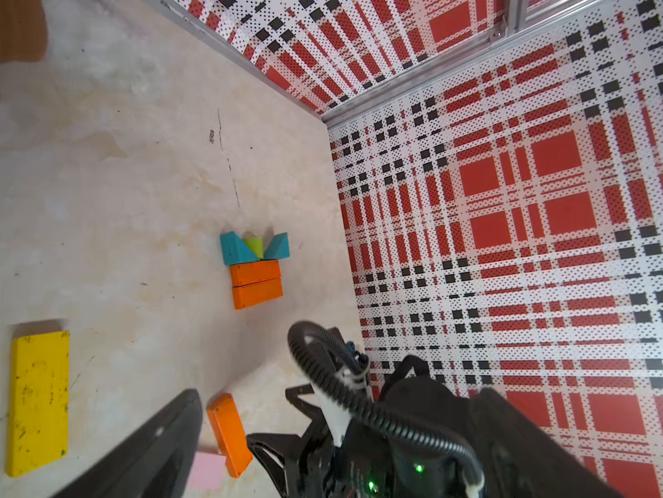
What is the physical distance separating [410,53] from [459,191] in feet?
0.98

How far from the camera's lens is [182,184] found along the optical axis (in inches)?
14.00

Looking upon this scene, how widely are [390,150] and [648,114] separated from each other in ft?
1.52

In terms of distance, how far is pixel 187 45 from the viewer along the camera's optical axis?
400 millimetres

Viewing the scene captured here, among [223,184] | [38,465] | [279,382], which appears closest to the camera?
[38,465]

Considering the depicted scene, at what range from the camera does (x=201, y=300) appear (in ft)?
1.15

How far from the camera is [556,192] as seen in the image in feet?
1.77

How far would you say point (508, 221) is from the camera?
584mm

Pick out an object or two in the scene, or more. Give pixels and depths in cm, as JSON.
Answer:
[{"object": "part-built carrot", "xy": [254, 272], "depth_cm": 41.4}, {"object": "lime cylinder", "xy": [254, 243], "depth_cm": 42.5}]

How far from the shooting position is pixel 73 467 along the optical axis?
0.23m

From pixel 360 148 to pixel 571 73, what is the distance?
1.468 ft

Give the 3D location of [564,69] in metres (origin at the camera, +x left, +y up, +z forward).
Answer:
(-0.453, 0.327, 0.531)

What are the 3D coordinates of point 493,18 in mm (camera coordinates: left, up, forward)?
(-317, 422, 538)

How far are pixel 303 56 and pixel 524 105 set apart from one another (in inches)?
18.22

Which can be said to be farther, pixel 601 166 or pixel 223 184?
pixel 601 166

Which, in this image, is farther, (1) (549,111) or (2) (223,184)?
(1) (549,111)

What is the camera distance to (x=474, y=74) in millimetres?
611

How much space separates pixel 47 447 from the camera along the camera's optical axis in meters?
0.21
